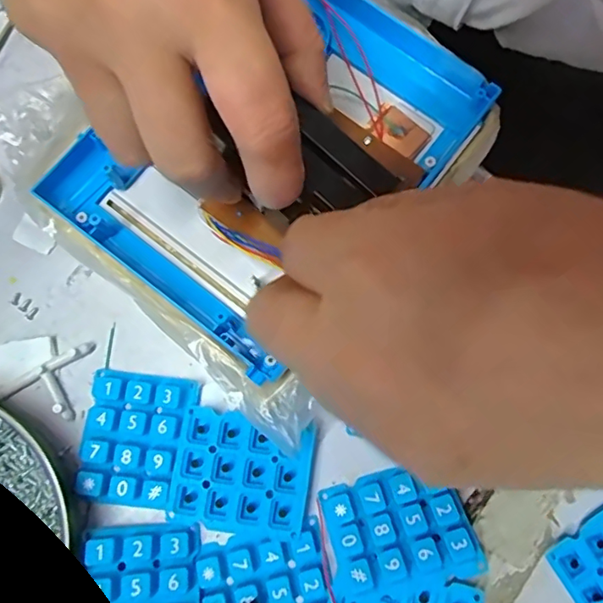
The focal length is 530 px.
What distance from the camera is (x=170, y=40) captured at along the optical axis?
144 millimetres

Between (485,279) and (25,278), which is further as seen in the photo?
(25,278)

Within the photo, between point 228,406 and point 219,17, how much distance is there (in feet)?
0.543

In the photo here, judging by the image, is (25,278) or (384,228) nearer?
(384,228)

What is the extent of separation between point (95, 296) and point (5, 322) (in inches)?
1.75

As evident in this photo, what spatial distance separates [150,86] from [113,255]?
0.096 metres

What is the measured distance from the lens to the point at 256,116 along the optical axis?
0.493 ft

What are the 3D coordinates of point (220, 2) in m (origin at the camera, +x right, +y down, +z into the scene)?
(-0.021, -0.079, 0.138)

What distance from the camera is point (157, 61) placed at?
5.80 inches

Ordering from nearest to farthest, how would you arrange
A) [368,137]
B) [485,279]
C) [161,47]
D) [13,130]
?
[485,279]
[161,47]
[368,137]
[13,130]

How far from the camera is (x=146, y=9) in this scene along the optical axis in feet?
0.460

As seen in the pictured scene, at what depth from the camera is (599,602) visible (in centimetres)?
21.1

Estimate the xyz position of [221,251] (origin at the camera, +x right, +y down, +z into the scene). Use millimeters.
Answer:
(-36, -22, 237)

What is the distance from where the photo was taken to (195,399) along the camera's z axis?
0.807ft

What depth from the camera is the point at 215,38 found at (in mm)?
142

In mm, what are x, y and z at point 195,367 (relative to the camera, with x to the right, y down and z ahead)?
(-51, 32, 252)

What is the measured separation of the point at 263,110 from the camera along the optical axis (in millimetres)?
150

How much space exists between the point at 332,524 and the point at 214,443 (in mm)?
63

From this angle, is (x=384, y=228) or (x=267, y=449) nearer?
(x=384, y=228)

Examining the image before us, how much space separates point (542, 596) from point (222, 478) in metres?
0.145

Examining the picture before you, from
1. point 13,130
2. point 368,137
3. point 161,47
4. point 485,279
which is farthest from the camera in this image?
point 13,130

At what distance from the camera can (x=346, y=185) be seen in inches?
7.77

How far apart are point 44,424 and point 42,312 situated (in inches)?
2.14
